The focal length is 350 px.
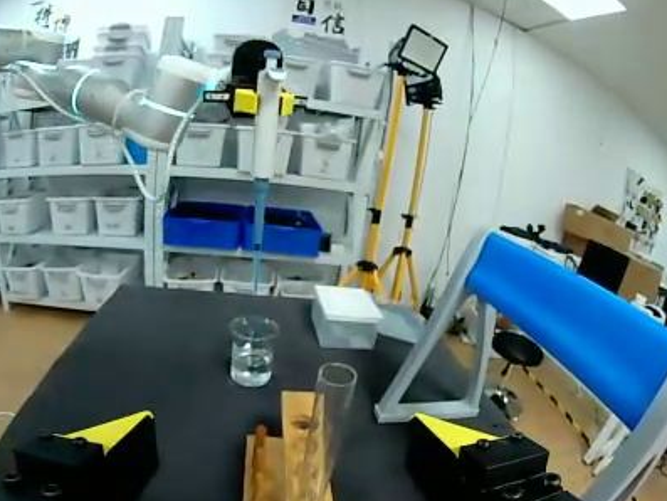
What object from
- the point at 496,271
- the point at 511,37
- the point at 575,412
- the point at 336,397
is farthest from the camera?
the point at 511,37

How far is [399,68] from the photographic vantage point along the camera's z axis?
63.89 inches

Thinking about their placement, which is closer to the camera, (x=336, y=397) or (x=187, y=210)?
(x=336, y=397)

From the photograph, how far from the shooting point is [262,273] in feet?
7.177

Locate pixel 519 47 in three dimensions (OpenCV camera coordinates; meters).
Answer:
(1.661, -1.784, 2.401)

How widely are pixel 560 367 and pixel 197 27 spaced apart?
356.5 centimetres

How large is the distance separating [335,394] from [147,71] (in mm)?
2268

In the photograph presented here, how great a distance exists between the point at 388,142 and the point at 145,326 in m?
1.522

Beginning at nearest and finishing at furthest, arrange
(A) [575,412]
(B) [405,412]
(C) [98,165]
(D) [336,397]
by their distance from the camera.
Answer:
(D) [336,397]
(B) [405,412]
(C) [98,165]
(A) [575,412]

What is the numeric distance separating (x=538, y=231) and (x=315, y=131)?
1611mm

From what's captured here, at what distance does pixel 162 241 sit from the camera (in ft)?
5.810

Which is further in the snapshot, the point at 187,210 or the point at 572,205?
the point at 572,205

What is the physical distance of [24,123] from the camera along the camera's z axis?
1.712 m

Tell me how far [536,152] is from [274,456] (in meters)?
3.197

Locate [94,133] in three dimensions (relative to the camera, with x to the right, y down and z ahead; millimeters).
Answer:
(-1208, -660, 1482)

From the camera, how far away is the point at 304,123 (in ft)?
5.763

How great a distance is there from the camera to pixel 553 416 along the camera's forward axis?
1.658m

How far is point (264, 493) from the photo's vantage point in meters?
0.273

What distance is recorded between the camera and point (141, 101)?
517 mm

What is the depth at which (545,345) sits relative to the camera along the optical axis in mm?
256

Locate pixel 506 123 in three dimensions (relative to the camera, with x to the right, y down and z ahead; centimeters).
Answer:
(144.0, -106.7, 255.0)

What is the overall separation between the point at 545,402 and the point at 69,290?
3.011m

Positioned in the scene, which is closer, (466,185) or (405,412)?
(405,412)
